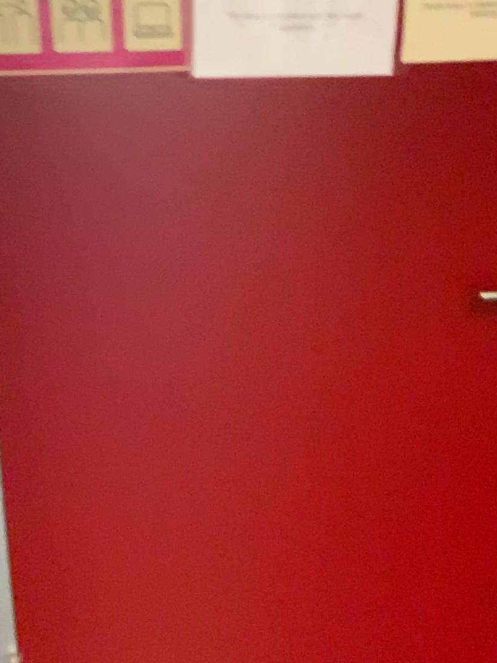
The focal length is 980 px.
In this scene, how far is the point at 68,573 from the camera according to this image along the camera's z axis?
1.60 meters

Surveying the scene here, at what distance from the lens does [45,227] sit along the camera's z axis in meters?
1.39

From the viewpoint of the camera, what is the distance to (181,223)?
144cm

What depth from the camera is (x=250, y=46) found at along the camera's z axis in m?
1.37

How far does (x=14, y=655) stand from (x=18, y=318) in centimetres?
58

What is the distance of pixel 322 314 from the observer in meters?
1.54

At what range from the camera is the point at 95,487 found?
1554mm

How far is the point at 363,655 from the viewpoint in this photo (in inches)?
71.0

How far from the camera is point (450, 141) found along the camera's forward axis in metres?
1.50

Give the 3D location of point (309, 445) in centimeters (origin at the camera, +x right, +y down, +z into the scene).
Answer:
(10, 19, 162)

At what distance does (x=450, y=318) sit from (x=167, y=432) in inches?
19.5

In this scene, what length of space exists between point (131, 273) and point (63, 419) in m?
0.25

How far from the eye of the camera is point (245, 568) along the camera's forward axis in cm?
167

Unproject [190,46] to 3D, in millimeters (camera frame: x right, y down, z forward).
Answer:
(-81, -399, 1352)

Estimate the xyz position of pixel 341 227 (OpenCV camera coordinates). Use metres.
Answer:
(0.14, -0.16, 1.50)
